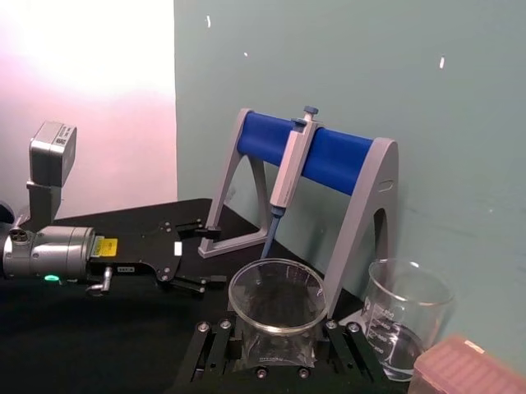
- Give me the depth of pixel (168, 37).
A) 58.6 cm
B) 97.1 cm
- B)
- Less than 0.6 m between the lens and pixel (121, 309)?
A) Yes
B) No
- A)
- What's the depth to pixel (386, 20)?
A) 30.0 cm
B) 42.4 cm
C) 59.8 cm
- B)
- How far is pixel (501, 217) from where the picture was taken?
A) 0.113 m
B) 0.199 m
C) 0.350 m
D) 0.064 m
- C)
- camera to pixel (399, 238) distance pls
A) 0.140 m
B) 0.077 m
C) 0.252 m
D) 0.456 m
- D)
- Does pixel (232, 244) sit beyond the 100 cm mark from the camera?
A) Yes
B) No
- B)
